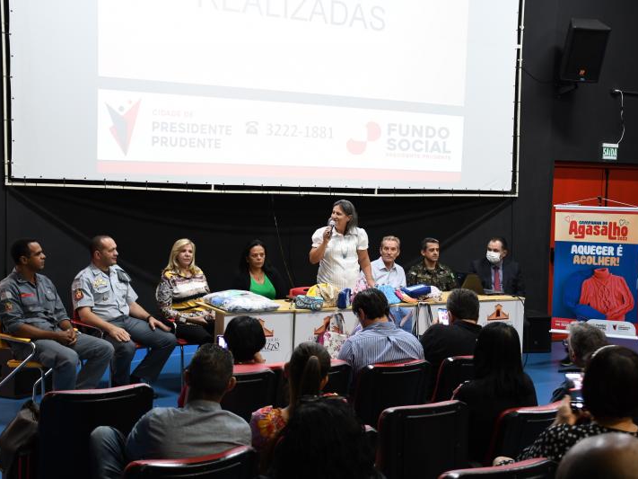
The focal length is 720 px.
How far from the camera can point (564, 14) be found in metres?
8.30

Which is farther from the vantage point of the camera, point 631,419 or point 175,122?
point 175,122

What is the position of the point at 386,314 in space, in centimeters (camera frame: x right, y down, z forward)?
(36, 41, 388)

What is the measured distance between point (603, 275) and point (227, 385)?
19.4ft

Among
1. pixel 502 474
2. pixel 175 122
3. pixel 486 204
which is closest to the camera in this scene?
pixel 502 474

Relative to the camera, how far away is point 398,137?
7.15 meters

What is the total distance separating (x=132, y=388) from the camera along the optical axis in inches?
113

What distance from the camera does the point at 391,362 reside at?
12.0 feet

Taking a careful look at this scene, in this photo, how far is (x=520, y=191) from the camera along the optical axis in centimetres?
821

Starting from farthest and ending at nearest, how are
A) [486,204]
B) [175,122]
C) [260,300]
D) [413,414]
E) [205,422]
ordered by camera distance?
1. [486,204]
2. [175,122]
3. [260,300]
4. [413,414]
5. [205,422]

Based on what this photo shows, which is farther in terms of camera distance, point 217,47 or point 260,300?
point 217,47

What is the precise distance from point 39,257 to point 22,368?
81 cm

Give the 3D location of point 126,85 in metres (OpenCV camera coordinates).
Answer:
(-1.58, -1.26, 5.96)

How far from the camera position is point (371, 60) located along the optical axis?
7031 mm

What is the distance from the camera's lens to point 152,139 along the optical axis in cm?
607

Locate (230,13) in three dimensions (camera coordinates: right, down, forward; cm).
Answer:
(-78, -198, 630)

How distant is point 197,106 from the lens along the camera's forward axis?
6.22m

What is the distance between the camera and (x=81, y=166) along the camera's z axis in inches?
232

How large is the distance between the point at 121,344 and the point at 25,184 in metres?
1.68

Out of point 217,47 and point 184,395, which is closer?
point 184,395

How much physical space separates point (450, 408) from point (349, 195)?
4.52 m

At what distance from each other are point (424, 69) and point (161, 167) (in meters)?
2.89

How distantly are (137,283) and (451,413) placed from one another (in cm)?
434
